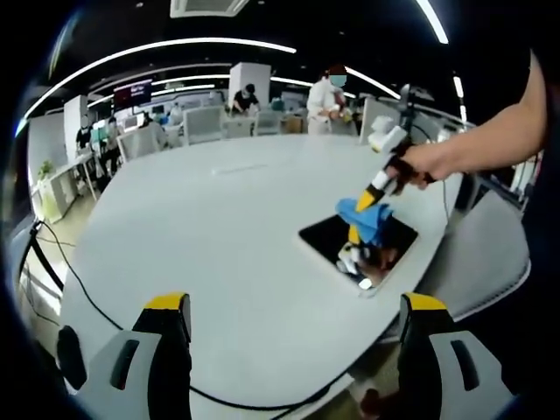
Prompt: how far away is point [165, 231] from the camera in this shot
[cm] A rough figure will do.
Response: roughly 31 cm

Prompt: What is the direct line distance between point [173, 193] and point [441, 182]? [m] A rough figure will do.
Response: roughly 1.20 m

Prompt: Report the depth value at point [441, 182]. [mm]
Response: roughly 754 mm

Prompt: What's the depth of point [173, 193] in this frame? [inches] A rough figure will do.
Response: roughly 17 in

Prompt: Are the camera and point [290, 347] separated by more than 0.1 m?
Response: yes

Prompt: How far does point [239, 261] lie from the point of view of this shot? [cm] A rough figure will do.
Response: roughly 27 cm

